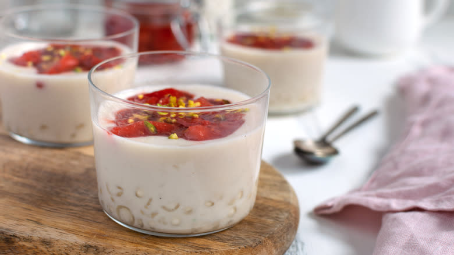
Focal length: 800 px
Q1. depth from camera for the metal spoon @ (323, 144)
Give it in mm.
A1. Close to 515 millimetres.

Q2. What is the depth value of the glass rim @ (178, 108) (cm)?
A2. 36.0 centimetres, roughly.

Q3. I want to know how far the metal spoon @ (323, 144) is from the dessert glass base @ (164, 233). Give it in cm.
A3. ~16.0 centimetres

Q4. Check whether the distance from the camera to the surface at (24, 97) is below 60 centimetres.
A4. Yep.

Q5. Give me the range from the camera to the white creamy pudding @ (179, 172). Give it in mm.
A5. The depth is 373 millimetres.

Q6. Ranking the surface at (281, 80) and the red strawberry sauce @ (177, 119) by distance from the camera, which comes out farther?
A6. The surface at (281, 80) is further.

